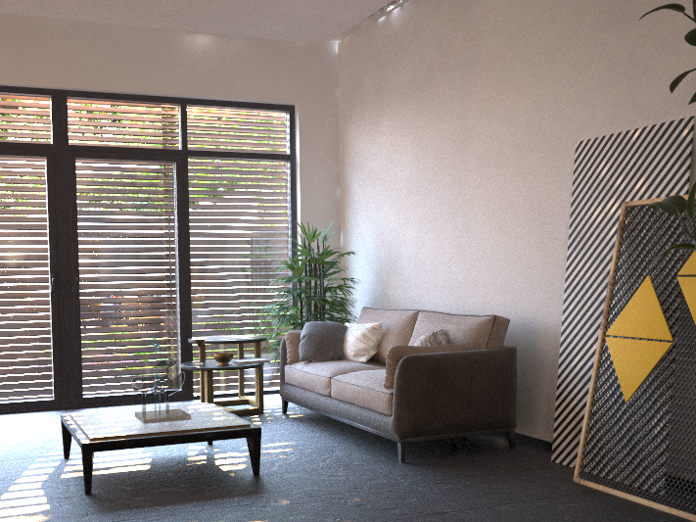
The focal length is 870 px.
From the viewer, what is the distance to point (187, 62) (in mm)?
8322

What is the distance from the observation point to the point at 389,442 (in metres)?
6.13

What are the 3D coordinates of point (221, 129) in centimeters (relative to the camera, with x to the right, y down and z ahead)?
(-124, -129, 863)

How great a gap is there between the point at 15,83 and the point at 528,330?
493cm

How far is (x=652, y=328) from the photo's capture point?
4.64 m

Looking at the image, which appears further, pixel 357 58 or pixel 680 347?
pixel 357 58

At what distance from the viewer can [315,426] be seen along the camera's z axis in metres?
6.81

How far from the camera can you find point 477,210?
6608 mm

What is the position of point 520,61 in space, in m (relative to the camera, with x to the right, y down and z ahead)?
(1.19, -1.38, 6.11)

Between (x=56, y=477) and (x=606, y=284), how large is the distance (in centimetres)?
351

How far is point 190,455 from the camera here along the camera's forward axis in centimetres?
575

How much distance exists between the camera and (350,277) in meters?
8.72

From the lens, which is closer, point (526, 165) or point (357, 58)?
point (526, 165)

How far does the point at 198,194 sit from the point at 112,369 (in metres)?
1.88

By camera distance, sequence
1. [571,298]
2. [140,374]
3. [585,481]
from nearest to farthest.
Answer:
1. [585,481]
2. [571,298]
3. [140,374]

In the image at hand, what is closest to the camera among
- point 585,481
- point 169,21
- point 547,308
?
point 585,481

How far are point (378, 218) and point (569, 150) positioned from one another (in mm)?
2774

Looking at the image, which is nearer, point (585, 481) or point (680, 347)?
point (680, 347)

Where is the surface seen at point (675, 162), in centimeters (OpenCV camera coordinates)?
(178, -53, 476)

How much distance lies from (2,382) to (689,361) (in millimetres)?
5923

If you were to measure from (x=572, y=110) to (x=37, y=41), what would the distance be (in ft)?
15.7

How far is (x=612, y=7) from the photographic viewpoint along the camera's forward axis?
5278 mm

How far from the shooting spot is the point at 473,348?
585cm
